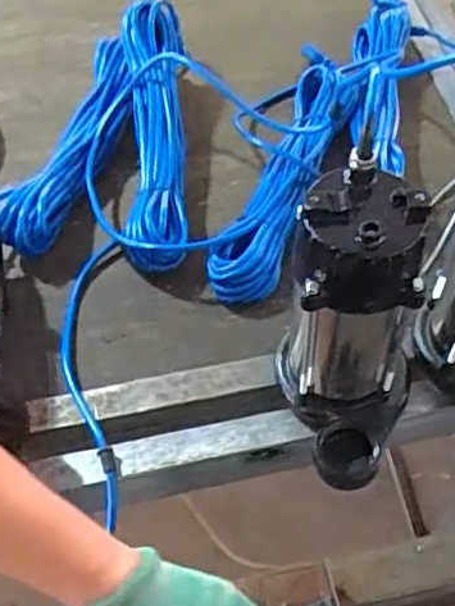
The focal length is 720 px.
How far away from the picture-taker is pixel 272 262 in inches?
29.06

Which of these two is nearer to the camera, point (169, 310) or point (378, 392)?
point (378, 392)

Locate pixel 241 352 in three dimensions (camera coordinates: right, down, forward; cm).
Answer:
(1.4, 4.9, 70.1)

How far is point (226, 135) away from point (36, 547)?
58.6 centimetres

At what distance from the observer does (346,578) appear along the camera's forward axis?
1.860ft

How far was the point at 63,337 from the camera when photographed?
703 millimetres

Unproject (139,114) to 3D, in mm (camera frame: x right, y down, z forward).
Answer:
(-102, -218, 852)

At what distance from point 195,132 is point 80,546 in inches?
23.62

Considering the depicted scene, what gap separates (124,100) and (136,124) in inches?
1.52

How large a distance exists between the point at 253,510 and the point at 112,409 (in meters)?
0.903

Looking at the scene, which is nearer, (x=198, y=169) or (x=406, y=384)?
(x=406, y=384)

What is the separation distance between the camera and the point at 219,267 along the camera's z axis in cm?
72.4

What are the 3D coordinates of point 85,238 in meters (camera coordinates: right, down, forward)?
(-0.154, -0.069, 0.799)

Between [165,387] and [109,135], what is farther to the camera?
[109,135]

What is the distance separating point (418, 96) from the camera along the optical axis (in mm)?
919

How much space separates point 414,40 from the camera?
97.4 centimetres

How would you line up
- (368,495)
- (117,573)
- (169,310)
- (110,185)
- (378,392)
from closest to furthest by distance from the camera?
(117,573) → (378,392) → (169,310) → (110,185) → (368,495)

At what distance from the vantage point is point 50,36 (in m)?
0.989

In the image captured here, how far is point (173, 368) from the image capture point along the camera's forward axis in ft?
2.300

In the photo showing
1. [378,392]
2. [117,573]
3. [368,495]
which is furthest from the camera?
[368,495]

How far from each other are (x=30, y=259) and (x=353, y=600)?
0.471 m

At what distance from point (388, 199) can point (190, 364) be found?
27.9 cm

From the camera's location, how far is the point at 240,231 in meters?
0.752
